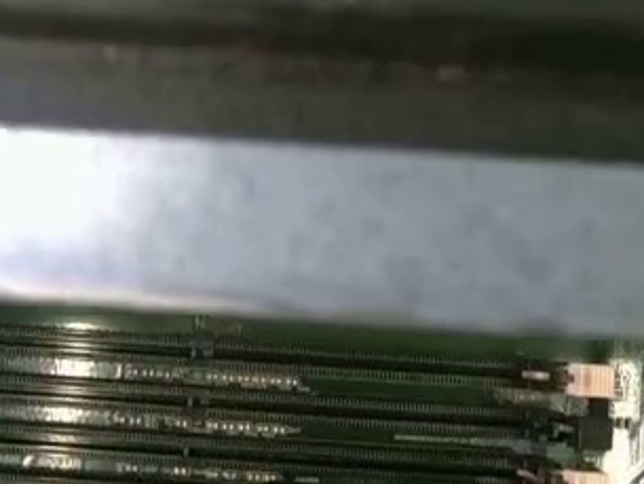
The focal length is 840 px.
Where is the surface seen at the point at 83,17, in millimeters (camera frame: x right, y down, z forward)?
(-9, -8, 32)

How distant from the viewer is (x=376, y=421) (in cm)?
17.6

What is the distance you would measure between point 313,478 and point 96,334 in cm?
5.5

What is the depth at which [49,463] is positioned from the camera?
0.173 meters

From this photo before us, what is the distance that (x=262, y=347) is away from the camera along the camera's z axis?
0.177 m

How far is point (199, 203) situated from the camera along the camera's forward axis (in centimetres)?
3.2

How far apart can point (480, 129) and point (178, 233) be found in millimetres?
12

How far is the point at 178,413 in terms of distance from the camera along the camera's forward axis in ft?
0.573

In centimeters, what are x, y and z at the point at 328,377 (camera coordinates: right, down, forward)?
(0.1, 2.9, 17.7)

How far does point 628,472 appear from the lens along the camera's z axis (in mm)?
177

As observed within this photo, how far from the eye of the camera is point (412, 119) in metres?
0.032

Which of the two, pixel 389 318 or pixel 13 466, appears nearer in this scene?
pixel 389 318

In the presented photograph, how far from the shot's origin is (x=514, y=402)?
0.175 m

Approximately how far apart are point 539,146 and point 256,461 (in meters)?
0.152

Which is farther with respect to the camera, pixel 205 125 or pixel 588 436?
pixel 588 436

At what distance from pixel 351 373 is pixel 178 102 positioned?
14.9 centimetres

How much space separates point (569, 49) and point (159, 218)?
0.66 inches

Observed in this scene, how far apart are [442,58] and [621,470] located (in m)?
0.166

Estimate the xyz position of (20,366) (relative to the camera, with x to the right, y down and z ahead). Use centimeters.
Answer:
(-6.4, 2.6, 17.5)

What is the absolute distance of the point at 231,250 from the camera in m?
0.032

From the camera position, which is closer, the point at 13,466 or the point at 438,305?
the point at 438,305
